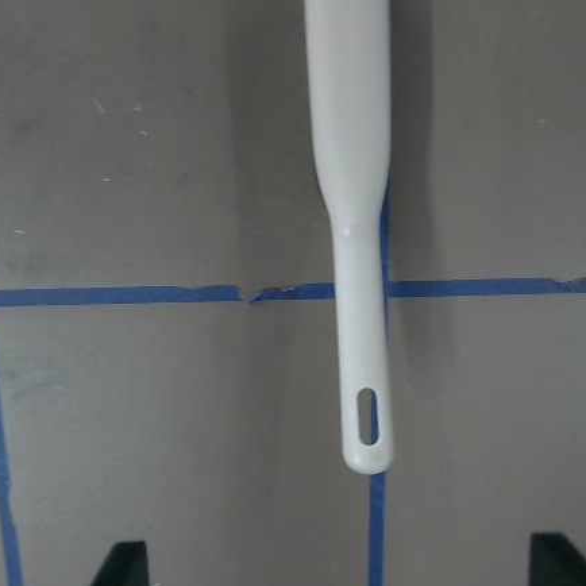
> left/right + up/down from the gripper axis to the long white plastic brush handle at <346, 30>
Shift 14mm to the right and 180mm up.
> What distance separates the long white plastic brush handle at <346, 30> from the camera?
Roughly 288mm from the viewpoint.
